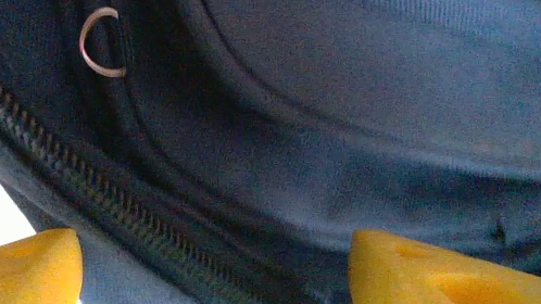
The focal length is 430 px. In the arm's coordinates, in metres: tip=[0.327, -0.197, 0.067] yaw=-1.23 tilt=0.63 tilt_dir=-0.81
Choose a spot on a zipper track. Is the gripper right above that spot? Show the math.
Zipper track: pixel (24, 146)
Spot straight below the gripper: (205, 243)
Offset right in the image ~ -0.033 m
Offset up in the image ~ 0.024 m
Image right, in the arm's axes = (cos(yaw), sin(yaw)) = (cos(-1.23), sin(-1.23)) = (0.334, -0.942)
Image up, in the arm's axes = (-sin(yaw), cos(yaw)) = (0.942, 0.334)
Move = offset right * image right + offset up * image up = -0.033 * (0.334, -0.942) + 0.024 * (0.942, 0.334) = (0.012, 0.039) m
Goal = tip + move = (0.327, -0.197) + (0.012, 0.039) = (0.339, -0.158) m
Distance to move = sqrt(0.012**2 + 0.039**2) = 0.041 m
Lined up (within 0.02 m)? 0.041 >= 0.02, so no
